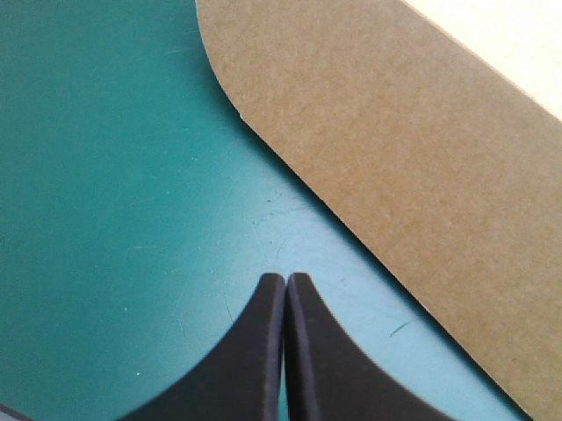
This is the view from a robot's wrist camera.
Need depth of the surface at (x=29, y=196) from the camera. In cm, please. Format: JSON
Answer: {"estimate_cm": 25.7}
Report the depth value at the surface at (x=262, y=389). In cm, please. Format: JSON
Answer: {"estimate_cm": 6.7}
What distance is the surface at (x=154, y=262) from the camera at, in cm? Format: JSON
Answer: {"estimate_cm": 23.8}
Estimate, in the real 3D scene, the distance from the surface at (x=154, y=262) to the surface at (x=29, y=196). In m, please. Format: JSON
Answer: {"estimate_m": 0.088}
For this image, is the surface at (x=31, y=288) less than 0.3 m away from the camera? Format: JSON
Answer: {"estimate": true}
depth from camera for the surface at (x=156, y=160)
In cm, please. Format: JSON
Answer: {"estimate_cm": 26.4}
